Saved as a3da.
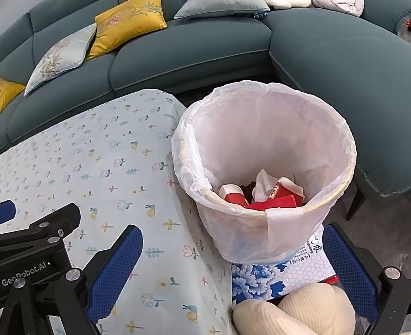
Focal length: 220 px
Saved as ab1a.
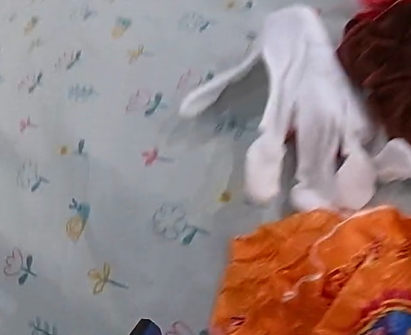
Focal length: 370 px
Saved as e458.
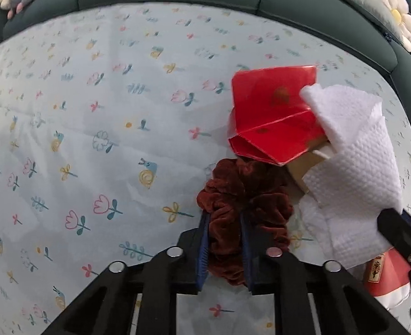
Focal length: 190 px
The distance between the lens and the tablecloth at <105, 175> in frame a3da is 33.6 centimetres.
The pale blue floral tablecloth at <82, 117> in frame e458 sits 14.4 centimetres from the camera.
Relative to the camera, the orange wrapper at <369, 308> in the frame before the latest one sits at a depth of 10.3 centimetres.
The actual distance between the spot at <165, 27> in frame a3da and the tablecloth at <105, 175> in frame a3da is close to 84.0 centimetres.
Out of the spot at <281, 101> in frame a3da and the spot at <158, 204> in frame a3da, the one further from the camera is the spot at <281, 101> in frame a3da.
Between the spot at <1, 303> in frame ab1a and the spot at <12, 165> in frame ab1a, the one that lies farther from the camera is the spot at <12, 165> in frame ab1a.
